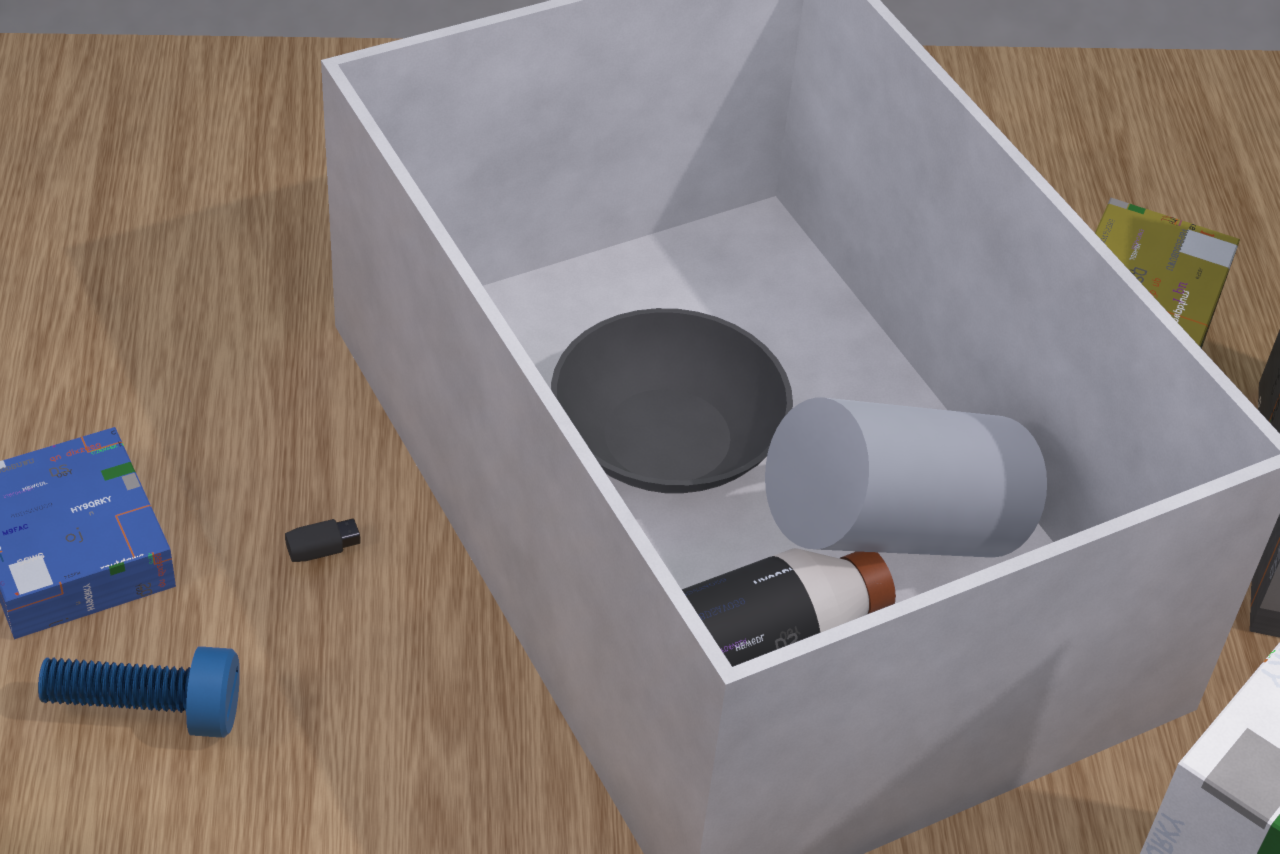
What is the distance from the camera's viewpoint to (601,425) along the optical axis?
1.09 m

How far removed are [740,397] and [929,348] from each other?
9.9 cm

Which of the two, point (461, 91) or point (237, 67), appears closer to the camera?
point (461, 91)

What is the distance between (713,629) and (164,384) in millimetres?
322

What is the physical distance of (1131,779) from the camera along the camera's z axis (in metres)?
0.98

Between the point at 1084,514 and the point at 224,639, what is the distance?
39.5cm

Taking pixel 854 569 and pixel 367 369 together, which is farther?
pixel 367 369

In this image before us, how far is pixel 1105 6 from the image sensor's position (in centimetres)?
271.3

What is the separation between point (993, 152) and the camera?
1.01 m

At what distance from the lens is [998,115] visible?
1.28 metres

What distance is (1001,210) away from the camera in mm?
1016

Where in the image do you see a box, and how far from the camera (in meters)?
(76,534), 0.999 meters

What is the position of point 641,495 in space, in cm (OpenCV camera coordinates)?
(0.1, 3.3, 106.8)

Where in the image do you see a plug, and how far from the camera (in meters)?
[321,539], 1.027 meters

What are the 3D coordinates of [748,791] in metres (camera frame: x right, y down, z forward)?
(0.041, 0.139, 0.856)

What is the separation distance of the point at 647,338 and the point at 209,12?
1630 millimetres

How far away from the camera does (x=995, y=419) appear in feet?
3.35

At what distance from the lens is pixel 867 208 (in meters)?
1.13
